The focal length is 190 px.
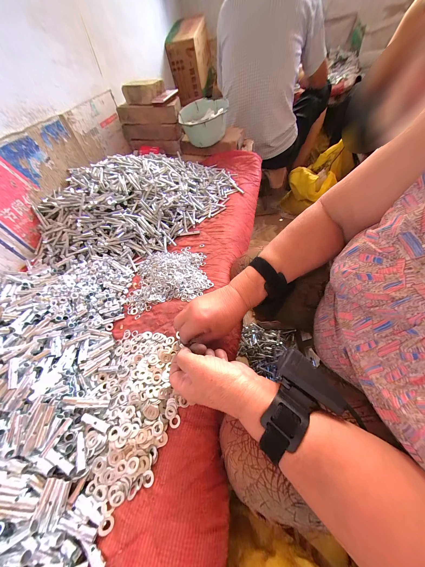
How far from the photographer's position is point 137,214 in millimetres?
516

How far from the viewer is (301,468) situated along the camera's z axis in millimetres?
161

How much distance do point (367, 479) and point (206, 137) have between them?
90.8 centimetres

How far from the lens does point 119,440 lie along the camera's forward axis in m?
0.241

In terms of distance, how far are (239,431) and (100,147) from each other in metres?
0.933

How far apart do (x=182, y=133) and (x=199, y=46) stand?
990 mm

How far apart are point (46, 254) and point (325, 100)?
145.5 cm

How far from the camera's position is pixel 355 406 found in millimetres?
221

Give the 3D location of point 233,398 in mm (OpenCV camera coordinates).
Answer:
(23, 123, 199)

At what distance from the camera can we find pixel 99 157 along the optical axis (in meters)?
0.687

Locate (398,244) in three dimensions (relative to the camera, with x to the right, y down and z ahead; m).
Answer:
(0.178, -0.037, 0.177)

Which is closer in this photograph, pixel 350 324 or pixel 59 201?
pixel 350 324

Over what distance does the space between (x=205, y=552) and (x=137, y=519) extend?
0.263 ft

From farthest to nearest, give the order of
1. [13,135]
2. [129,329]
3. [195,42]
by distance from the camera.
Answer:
[195,42]
[13,135]
[129,329]

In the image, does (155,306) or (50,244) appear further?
(50,244)

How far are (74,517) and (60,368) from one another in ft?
0.593

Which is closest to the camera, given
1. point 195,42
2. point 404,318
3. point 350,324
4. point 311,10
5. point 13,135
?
point 404,318

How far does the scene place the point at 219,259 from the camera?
1.451 ft

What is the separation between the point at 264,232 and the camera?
1070mm

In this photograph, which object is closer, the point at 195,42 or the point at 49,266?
the point at 49,266

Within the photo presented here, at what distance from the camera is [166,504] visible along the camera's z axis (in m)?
0.213

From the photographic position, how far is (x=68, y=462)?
0.743ft

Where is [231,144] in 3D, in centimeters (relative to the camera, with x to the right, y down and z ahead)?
(7.4, -54.3, 72.5)
